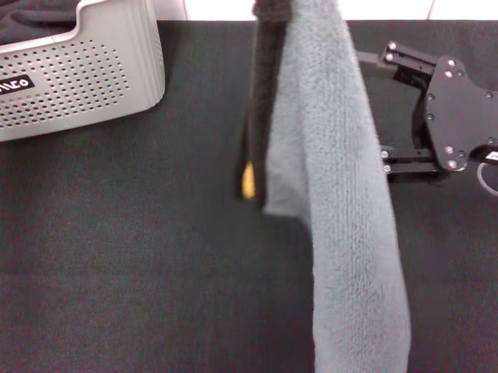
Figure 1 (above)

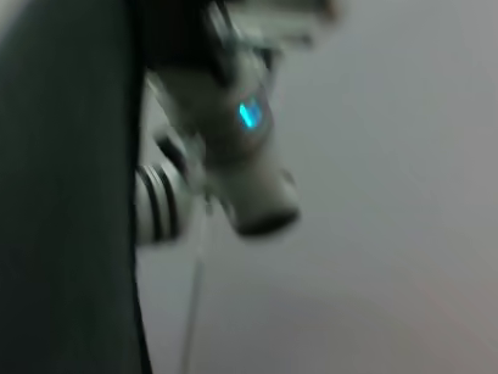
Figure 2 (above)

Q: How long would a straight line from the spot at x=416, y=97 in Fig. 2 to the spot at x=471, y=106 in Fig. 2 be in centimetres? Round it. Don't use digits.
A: six centimetres
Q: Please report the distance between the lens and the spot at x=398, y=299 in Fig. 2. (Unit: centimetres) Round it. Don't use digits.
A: seventy-eight centimetres
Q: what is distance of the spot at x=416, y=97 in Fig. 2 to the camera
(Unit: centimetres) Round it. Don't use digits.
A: eighty-one centimetres
